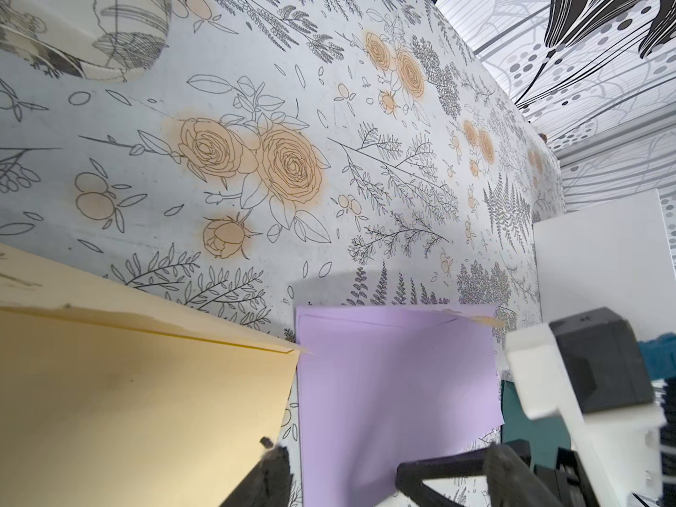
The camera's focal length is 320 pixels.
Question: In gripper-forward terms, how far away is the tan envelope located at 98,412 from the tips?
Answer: approximately 0.5 in

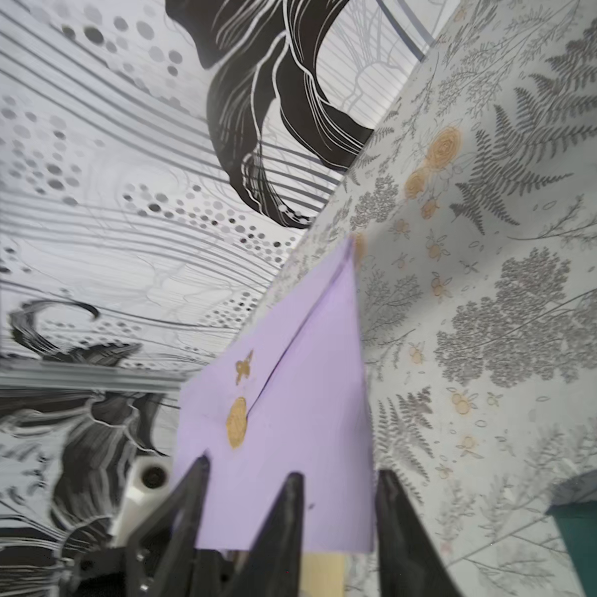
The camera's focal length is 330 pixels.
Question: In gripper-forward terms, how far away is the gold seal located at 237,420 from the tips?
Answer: approximately 3.2 in

